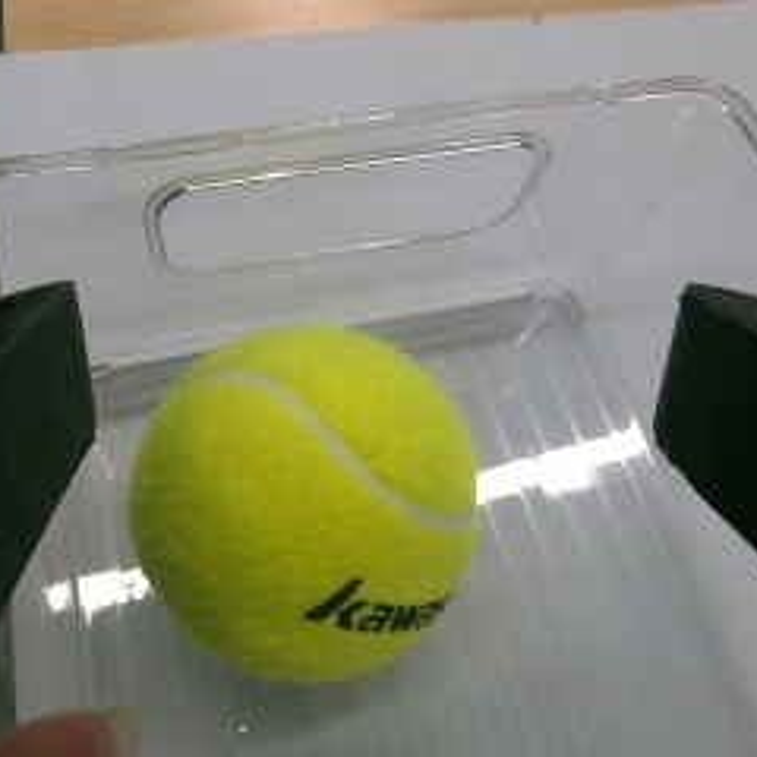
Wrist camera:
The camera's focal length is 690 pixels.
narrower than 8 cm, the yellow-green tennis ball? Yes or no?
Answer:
yes
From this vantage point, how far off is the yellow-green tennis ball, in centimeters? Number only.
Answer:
10.8
